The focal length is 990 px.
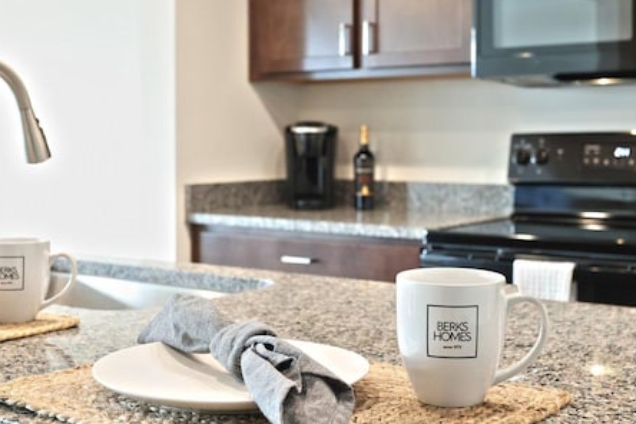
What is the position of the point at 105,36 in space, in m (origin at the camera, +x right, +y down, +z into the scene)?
(-0.81, -0.67, 3.78)

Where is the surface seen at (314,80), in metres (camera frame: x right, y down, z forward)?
(-0.01, -0.48, 3.63)

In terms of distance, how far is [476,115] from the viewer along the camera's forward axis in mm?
3552

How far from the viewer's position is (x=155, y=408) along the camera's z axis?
88cm

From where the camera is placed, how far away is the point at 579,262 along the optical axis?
2628 mm

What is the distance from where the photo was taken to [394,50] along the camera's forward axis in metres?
3.35

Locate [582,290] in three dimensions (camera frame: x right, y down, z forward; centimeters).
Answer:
(69, 20, 261)

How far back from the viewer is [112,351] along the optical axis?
116 cm

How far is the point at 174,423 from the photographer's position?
84 cm

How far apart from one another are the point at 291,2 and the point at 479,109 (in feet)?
2.55

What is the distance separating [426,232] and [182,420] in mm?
2129

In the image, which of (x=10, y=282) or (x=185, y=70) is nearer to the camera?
(x=10, y=282)

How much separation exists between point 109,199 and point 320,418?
3.07 metres

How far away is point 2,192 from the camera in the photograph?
4257 millimetres

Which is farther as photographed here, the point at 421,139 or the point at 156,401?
the point at 421,139

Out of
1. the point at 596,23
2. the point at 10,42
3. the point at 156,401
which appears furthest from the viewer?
the point at 10,42

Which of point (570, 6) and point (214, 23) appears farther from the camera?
point (214, 23)

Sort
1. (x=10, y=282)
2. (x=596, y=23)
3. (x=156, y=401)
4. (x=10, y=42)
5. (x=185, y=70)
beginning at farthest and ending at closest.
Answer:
1. (x=10, y=42)
2. (x=185, y=70)
3. (x=596, y=23)
4. (x=10, y=282)
5. (x=156, y=401)

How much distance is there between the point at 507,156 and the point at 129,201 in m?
1.37

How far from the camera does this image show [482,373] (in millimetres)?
871

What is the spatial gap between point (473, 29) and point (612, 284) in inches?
38.0

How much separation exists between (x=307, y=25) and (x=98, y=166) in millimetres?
979

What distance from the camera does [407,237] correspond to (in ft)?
9.84
